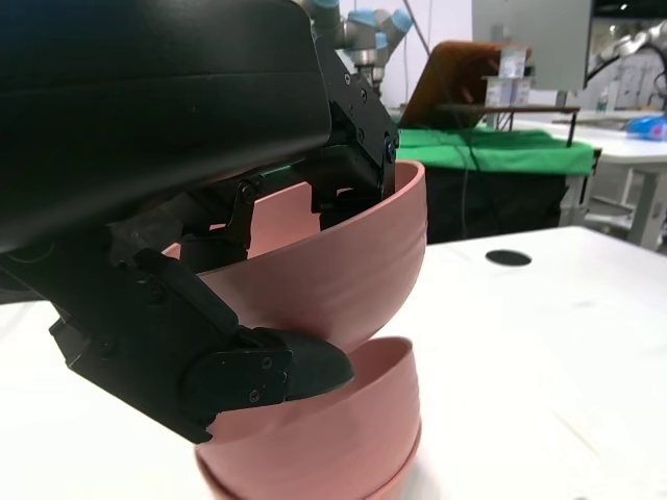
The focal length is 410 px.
does the point at (498, 89) sit closer to the lens than the point at (149, 328) does
1: Yes
2: No
2

Is the distance from the camera to the point at (182, 315) smaller than the distance from the camera to the point at (567, 49)?
1: Yes
2: No
1

Give the depth of the point at (203, 320) relative to the camera.
1: 9.1 cm
2: 15.0 cm
1

Estimate the true distance between the point at (567, 49) and the point at (203, 320).
1: 219.0 cm
2: 144.0 cm
3: 94.7 cm
2

Depth of the point at (443, 18) from the viewer?
1: 117.2 cm
2: 197.5 cm
2

distance from camera to the point at (469, 33)?
1: 203.1 cm
2: 132.8 cm
3: 310.8 cm
1

How far is the point at (149, 328) away from the point at (498, 89)?
1: 196.3 cm
2: 98.3 cm
3: 49.2 cm
4: 392.1 cm
2

If I drew a straight line from the point at (469, 33) to the point at (182, 315), how long would it be?
1: 232.9 cm
2: 147.8 cm
3: 93.8 cm
1

